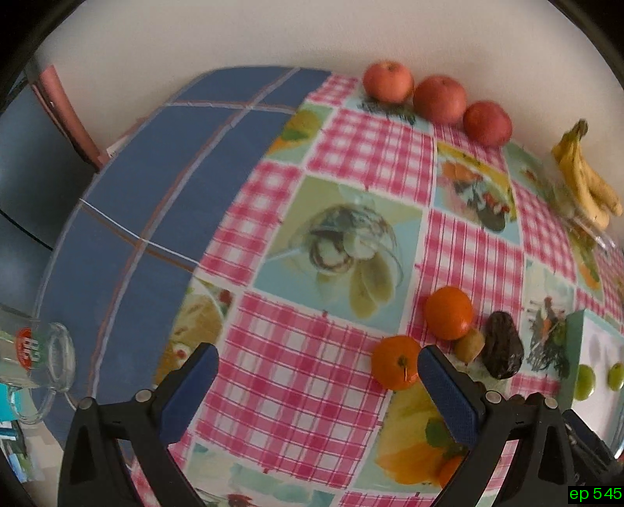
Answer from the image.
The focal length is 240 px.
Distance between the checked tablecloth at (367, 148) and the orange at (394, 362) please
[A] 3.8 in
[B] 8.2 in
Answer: B
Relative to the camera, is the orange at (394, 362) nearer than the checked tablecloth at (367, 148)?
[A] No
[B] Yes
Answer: B
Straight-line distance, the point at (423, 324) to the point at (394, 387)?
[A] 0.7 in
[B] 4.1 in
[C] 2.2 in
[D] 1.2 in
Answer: C
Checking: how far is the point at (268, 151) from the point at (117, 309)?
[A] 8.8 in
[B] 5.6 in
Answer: A
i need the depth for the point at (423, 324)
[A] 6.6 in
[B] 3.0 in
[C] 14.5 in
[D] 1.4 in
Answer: A
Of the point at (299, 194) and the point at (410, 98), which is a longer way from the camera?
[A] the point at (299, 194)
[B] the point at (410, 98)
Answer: B
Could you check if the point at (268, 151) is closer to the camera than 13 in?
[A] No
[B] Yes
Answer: B
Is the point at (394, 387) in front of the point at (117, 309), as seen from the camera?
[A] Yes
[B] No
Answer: A
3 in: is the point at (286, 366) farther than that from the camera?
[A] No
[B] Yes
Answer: B
